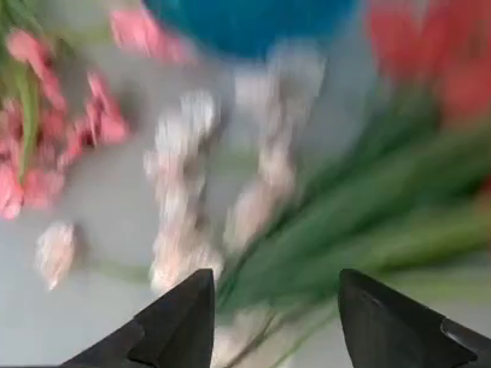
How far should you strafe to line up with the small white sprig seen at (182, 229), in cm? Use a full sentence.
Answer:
Lining my fingers up with the small white sprig seen at (182, 229) takes a sideways move of 3.8 centimeters left.
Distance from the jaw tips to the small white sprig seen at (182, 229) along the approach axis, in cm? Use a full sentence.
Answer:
The approach depth from the fingertips to the small white sprig seen at (182, 229) is about 8.1 centimeters.
